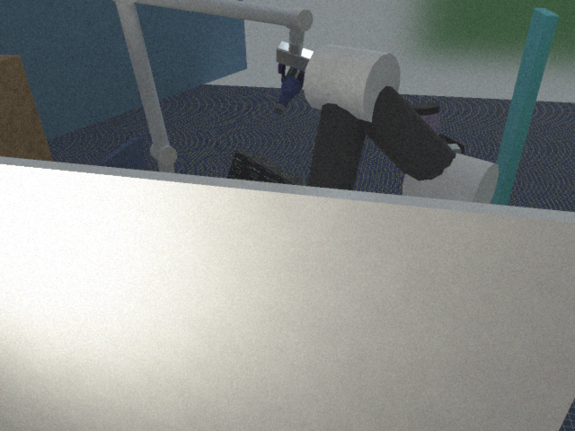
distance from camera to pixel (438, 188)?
approximately 71.8 centimeters

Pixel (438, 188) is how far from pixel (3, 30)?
approximately 419.4 centimeters

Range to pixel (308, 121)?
approximately 456.0 centimeters

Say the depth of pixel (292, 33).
approximately 120.7 centimeters

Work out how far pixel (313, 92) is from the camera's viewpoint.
approximately 73.8 centimeters

